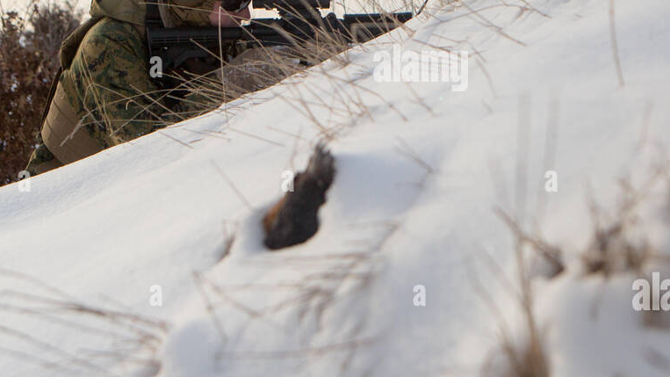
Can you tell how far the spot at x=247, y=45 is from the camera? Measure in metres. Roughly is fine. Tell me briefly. It's about 1.8 m away.
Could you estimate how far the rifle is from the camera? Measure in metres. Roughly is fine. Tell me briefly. Estimated at 1.8 m.
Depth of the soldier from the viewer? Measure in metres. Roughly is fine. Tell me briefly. 1.8 m, roughly.
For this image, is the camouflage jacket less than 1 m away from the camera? no
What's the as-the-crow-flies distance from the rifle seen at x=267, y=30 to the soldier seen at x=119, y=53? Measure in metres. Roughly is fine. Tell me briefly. Around 0.3 m, point to point.
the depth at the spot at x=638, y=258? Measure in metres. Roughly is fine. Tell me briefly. 0.7 m from the camera.
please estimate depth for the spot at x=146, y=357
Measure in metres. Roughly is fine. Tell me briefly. 0.8 m or so.
